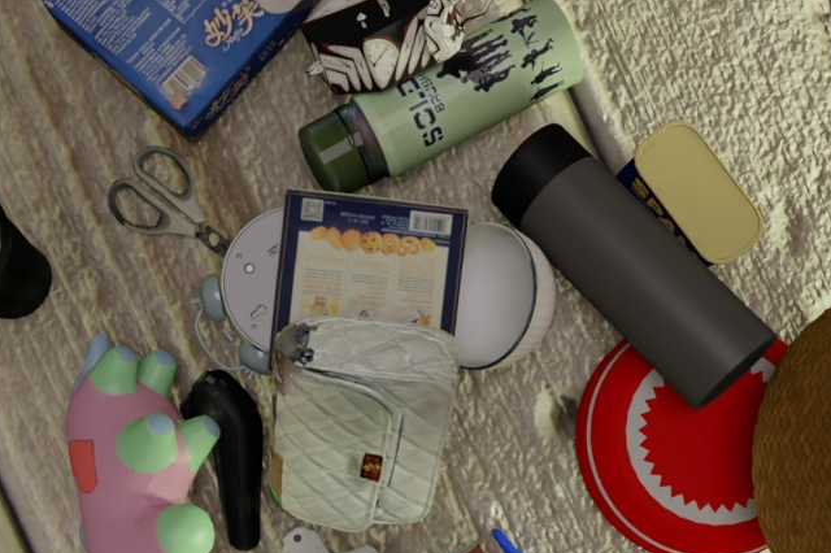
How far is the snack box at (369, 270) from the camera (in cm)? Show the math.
Edges: (278, 261), (462, 261)
Actual size across the view ~ 14.4 cm
Apparent size = 462 - 278 = 184 px
Focal length ~ 1190 px
Distance from the camera = focal length * actual size / apparent size = 1190 * 14.4 / 184 = 93.1 cm
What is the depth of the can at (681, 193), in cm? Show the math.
Edges: (642, 140), (752, 247)
Actual size across the view ~ 12.4 cm
Apparent size = sqrt((752 - 642)**2 + (247 - 140)**2) = 153 px
Distance from the camera = focal length * actual size / apparent size = 1190 * 12.4 / 153 = 96.4 cm
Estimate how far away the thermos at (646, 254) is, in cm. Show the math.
Edges: (514, 150), (740, 377)
Actual size across the view ~ 25.1 cm
Apparent size = sqrt((740 - 514)**2 + (377 - 150)**2) = 320 px
Distance from the camera = focal length * actual size / apparent size = 1190 * 25.1 / 320 = 93.3 cm
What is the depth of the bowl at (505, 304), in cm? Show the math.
Edges: (502, 224), (484, 369)
Actual size across the view ~ 11.8 cm
Apparent size = sqrt((502 - 484)**2 + (369 - 224)**2) = 146 px
Distance from the camera = focal length * actual size / apparent size = 1190 * 11.8 / 146 = 96.2 cm
